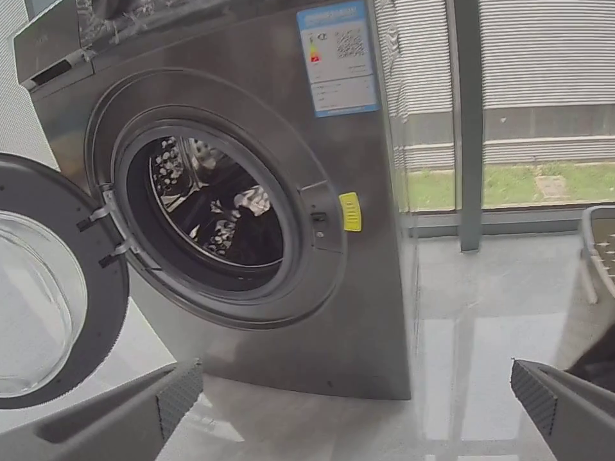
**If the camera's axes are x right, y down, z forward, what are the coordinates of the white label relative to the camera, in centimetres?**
(-1.0, -14.3, 31.5)

